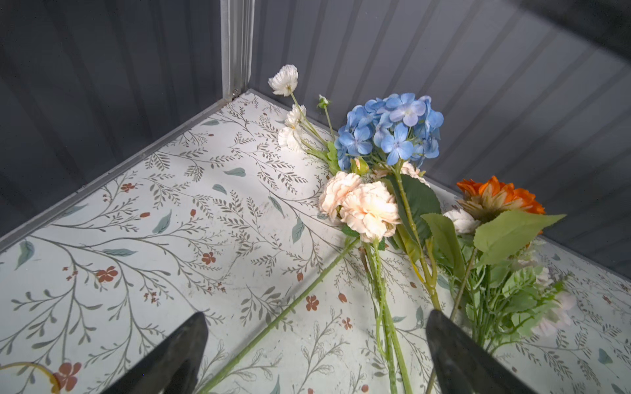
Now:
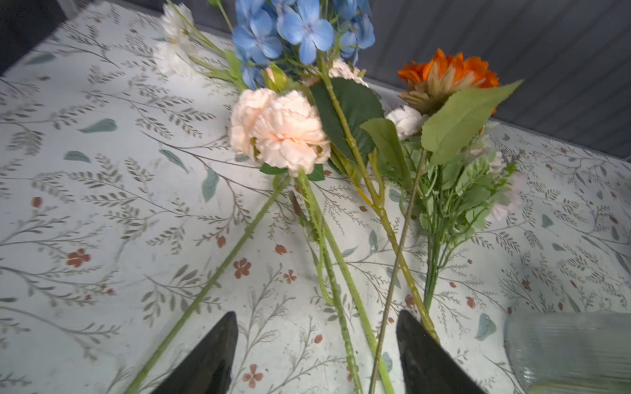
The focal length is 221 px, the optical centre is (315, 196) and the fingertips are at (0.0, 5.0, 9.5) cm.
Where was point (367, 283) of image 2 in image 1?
[411, 354]
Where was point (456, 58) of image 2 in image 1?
[508, 186]
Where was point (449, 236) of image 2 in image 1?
[494, 334]
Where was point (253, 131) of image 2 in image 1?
[343, 201]
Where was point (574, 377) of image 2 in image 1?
out of view
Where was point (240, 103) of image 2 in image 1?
[336, 179]
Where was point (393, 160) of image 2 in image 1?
[447, 249]
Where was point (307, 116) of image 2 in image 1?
[387, 201]
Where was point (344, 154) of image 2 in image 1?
[410, 234]
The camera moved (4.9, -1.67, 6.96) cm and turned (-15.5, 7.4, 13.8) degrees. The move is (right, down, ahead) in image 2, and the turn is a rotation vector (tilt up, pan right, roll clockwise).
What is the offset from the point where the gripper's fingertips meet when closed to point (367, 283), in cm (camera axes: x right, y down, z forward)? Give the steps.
Same point in image 1: (411, 354)
Lens distortion: small, but non-square pixels can throw off triangulation
Estimated depth ≈ 22.7 cm
Right of the camera ≈ 5.3 cm
Down from the camera ≈ 8.3 cm
From the fingertips = (right, down, depth) − fingertips = (5.3, 8.3, 22.7) − (0.0, 5.0, 9.5) = (5.3, 3.3, 13.2) cm
Between the fingers? no
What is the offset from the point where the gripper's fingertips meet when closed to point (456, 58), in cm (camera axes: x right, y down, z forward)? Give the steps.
Same point in image 1: (508, 186)
Lens distortion: small, but non-square pixels can throw off triangulation
Estimated depth ≈ 20.3 cm
Right of the camera ≈ 13.0 cm
Down from the camera ≈ -11.9 cm
From the fingertips = (right, down, depth) − fingertips = (13.0, -11.9, 20.3) − (0.0, 5.0, 9.5) = (13.0, -16.9, 10.8) cm
Between the fingers? no
